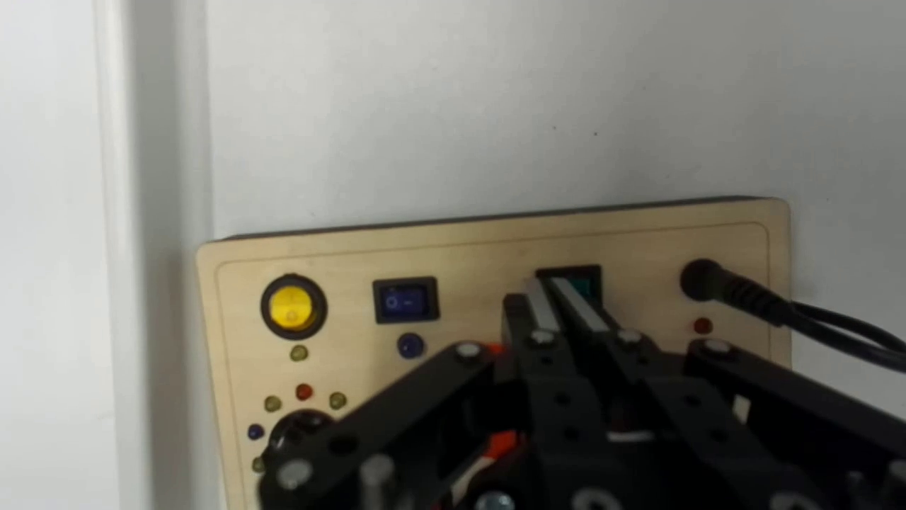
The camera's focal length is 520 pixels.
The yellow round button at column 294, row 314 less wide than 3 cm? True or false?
True.
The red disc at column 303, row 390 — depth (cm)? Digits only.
17.2
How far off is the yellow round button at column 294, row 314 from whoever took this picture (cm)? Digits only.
17.0
